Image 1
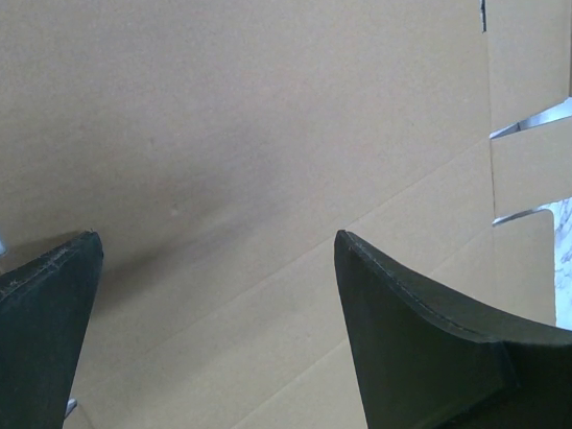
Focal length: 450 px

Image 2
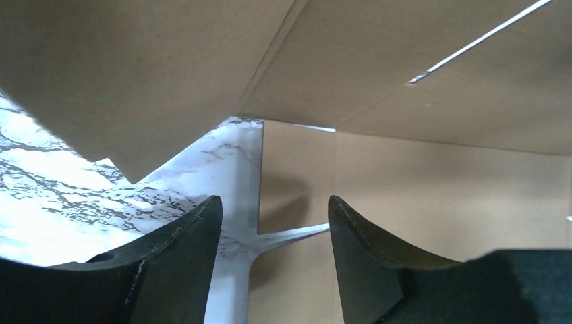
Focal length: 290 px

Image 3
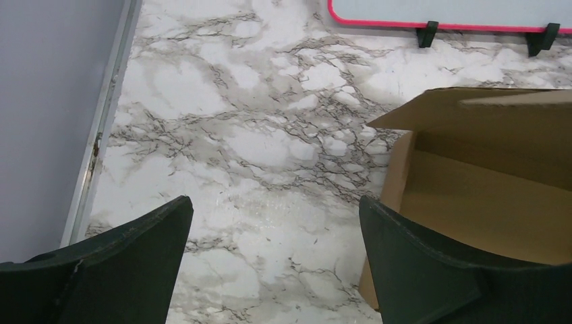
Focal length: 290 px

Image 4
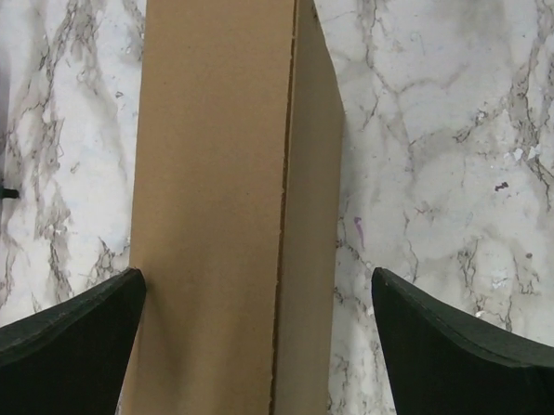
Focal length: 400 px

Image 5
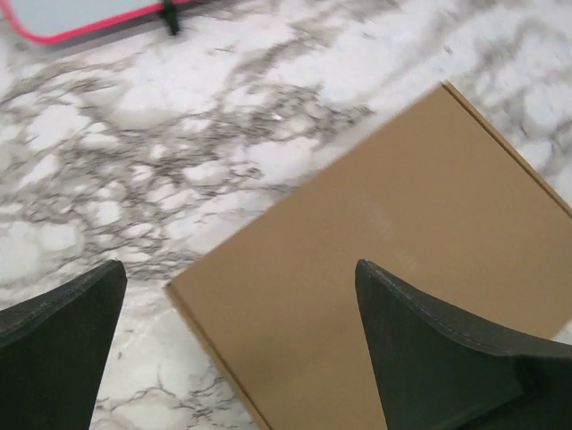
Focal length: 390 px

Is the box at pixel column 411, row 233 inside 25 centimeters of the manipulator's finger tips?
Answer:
yes
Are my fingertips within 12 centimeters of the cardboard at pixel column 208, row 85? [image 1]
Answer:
yes
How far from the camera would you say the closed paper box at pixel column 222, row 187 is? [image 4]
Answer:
Approximately 14.5 centimeters.
